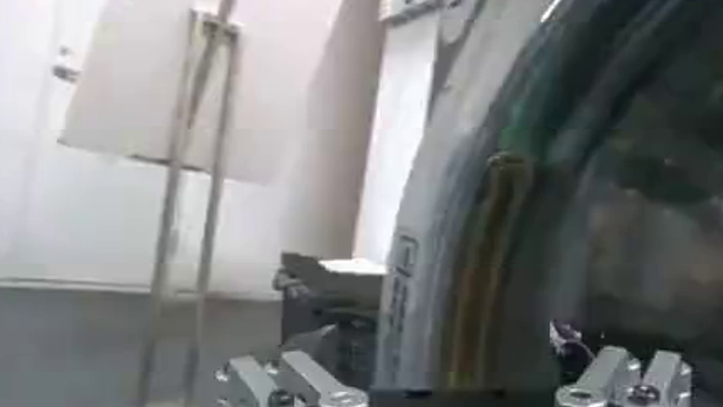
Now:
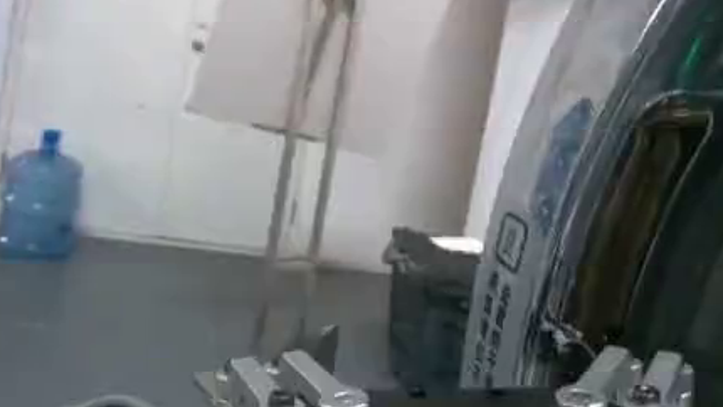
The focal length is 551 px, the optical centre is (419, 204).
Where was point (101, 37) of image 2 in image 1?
out of view
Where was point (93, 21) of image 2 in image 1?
out of view
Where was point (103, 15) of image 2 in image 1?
out of view
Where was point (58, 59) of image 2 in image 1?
out of view
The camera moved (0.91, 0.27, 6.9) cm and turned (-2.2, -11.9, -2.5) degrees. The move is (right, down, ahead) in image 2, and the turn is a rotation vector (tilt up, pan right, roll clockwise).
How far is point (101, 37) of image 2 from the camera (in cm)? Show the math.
Same point in image 1: out of view, so can't triangulate
Estimated depth ≈ 216.1 cm
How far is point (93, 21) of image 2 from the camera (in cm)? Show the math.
Same point in image 1: out of view, so can't triangulate
Estimated depth ≈ 214.0 cm
